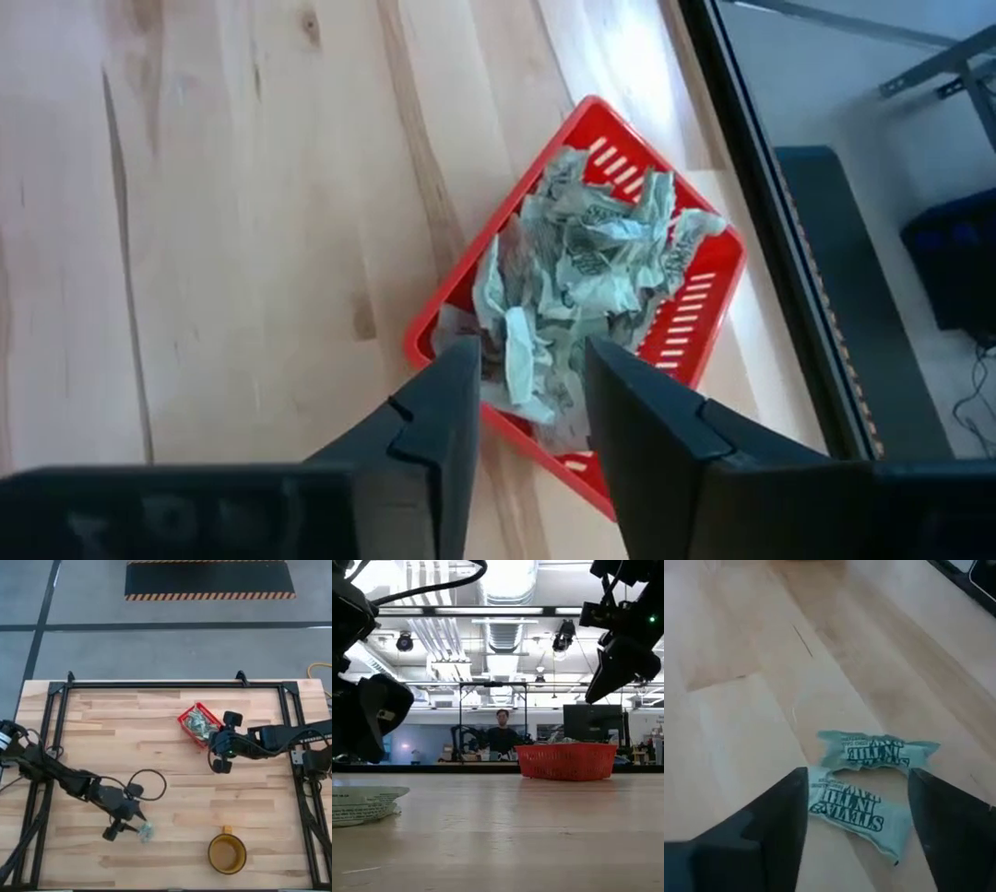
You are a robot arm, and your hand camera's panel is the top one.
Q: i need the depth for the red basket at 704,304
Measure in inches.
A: 9.6 in
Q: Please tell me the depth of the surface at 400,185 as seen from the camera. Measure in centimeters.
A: 24.1 cm
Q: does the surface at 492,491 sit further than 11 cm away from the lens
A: yes
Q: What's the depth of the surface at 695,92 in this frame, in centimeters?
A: 36.3 cm
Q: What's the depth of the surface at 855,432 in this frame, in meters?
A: 0.314 m
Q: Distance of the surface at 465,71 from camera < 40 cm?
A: yes
